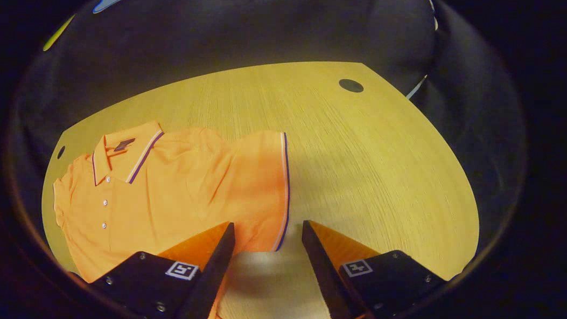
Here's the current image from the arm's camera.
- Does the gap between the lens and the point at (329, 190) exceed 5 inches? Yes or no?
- yes
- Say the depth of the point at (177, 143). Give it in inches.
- Somewhere near 8.4 inches.
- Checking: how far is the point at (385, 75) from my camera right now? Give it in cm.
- About 43.1 centimetres.
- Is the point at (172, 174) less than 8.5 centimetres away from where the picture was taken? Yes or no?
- no
